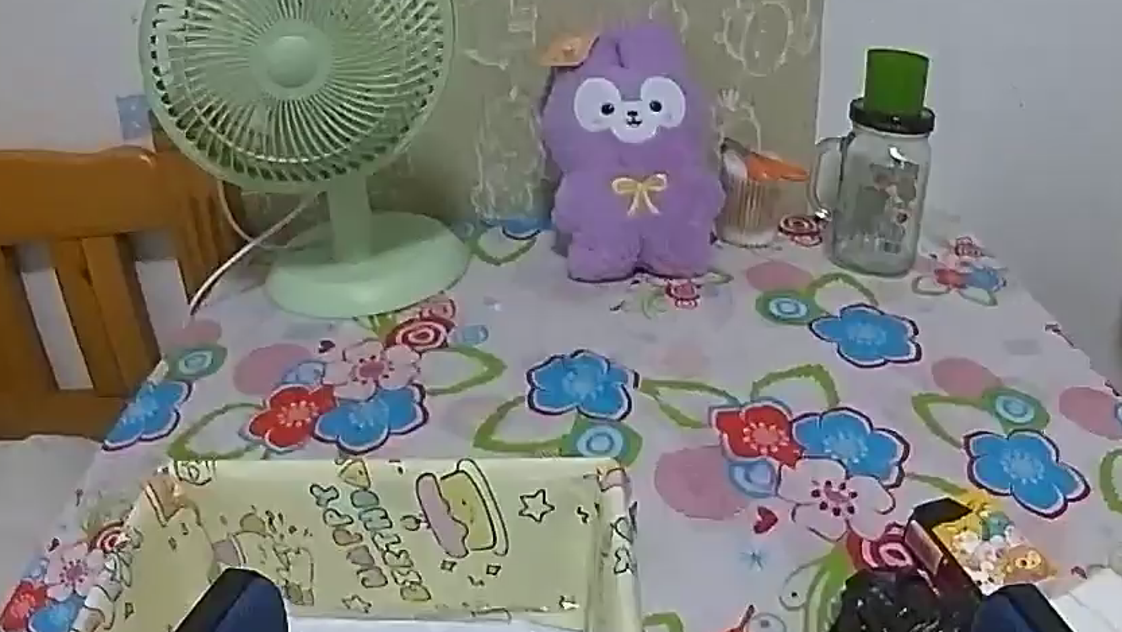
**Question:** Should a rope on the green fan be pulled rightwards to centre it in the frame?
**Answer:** Yes.

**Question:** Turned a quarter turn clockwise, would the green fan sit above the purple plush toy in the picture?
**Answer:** Yes.

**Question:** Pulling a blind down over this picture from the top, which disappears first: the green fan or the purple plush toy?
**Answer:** The green fan.

